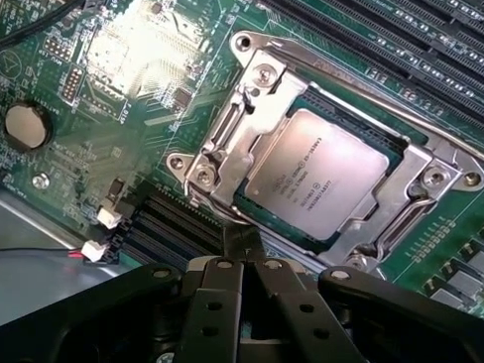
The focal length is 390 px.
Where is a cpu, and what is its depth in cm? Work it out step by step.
Location: (318, 173)
Endpoints: (285, 222), (344, 130)
Size in the image = √((344 - 285)² + (222 - 130)²) = 109 px
True size ≈ 4.3 cm
Depth = focal length × true size / size in the image = 390 × 4.3 / 109 = 15.4 cm
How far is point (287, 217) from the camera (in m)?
0.152
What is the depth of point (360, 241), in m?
0.148
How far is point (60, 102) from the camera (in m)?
0.169
